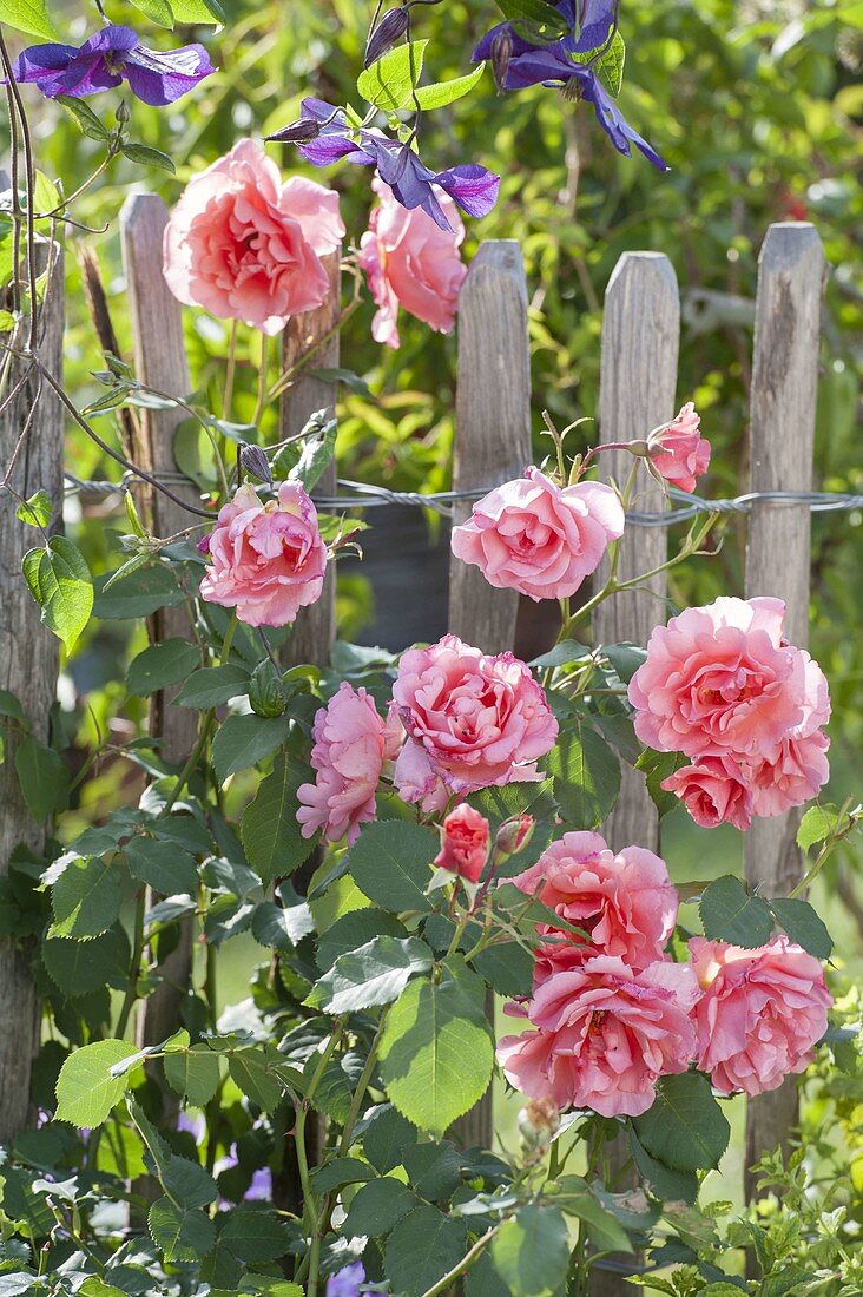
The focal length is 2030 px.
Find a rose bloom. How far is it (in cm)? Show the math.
Location: (726, 684)
Opposite edges: (628, 689), (823, 678)
Span in pixels = √((823 − 628)² + (689 − 678)²) = 195 px
Real span ≈ 9.8 cm
Distance = focal length × real span / span in pixels = 2030 × 9.8 / 195 = 102.0 cm
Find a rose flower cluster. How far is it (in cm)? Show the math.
Location: (647, 994)
Opposite edges: (537, 952), (811, 1048)
Span in pixels = √((811 − 537)² + (1048 − 952)²) = 290 px
Real span ≈ 14.5 cm
Distance = focal length × real span / span in pixels = 2030 × 14.5 / 290 = 101.5 cm
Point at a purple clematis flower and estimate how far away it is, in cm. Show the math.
Location: (389, 160)
Opposite edges: (285, 127), (493, 205)
Span in pixels = √((493 − 285)² + (205 − 127)²) = 222 px
Real span ≈ 11.4 cm
Distance = focal length × real span / span in pixels = 2030 × 11.4 / 222 = 104.2 cm
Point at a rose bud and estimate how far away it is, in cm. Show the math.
Location: (463, 843)
Opposite edges: (462, 877), (465, 802)
Span in pixels = √((465 − 462)² + (877 − 802)²) = 75 px
Real span ≈ 3.3 cm
Distance = focal length × real span / span in pixels = 2030 × 3.3 / 75 = 89.3 cm
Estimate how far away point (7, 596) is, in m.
1.28
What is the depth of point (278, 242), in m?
1.21
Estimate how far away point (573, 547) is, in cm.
104.3
